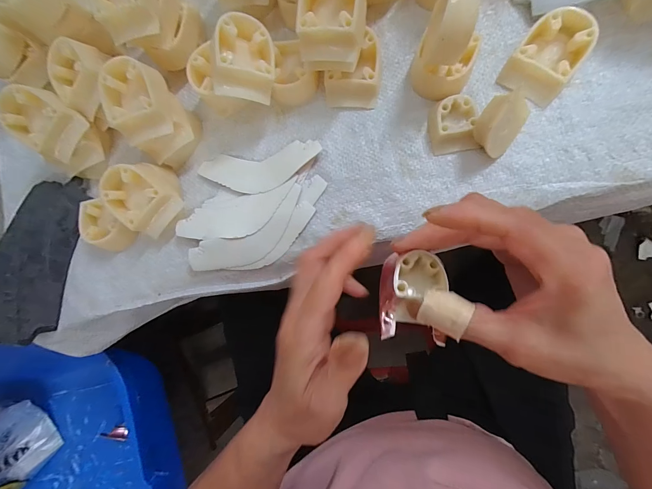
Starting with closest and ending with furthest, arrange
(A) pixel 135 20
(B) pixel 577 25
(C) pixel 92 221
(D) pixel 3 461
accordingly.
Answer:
(B) pixel 577 25 → (A) pixel 135 20 → (C) pixel 92 221 → (D) pixel 3 461

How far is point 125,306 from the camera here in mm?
292

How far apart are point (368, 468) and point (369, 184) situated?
0.231 meters

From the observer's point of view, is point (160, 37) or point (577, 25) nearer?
point (577, 25)

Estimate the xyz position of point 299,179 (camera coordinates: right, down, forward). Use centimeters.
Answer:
(-2.3, -5.8, 26.8)

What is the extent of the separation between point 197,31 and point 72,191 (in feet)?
0.657

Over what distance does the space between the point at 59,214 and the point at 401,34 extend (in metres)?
0.366

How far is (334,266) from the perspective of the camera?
175 millimetres

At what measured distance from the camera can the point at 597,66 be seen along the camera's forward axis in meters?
0.238

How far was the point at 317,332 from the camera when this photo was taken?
174mm

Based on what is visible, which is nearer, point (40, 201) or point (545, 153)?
point (545, 153)

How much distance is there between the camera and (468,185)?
248 mm

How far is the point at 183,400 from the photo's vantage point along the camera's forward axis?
0.571 meters

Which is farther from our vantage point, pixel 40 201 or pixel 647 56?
pixel 40 201

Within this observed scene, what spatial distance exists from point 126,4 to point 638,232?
1.167 m

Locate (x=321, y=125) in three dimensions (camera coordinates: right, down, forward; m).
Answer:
(-0.004, -0.108, 0.276)

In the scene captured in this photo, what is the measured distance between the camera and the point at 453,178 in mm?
250

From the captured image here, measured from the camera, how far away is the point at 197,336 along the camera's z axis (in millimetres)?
581

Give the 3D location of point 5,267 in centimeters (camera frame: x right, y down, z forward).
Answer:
(-31.0, 2.2, 29.5)

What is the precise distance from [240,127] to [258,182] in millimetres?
60

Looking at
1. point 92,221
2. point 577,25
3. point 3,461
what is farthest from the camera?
point 3,461

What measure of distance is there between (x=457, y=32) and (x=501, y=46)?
8.3 cm

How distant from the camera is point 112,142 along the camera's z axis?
307mm
